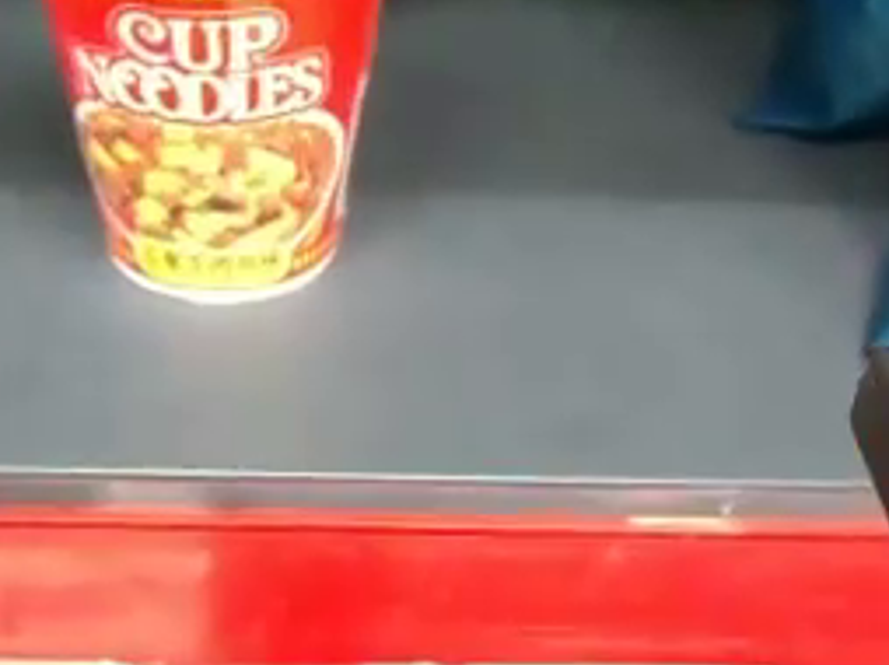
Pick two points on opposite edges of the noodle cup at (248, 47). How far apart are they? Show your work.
Actual span ~ 7.5 cm
Edge pixels: (47, 4), (368, 74)
Span in the image = sqrt((368 - 47)**2 + (74 - 4)**2) = 329 px
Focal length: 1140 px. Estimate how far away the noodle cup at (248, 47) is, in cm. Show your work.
Distance from the camera = focal length * actual span / span in the image = 1140 * 7.5 / 329 = 26.0 cm
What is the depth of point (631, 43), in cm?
43.3
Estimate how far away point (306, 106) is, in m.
0.265
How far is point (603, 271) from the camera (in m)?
0.321
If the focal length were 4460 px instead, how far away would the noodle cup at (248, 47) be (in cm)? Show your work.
Distance from the camera = focal length * actual span / span in the image = 4460 * 7.5 / 329 = 101.7 cm
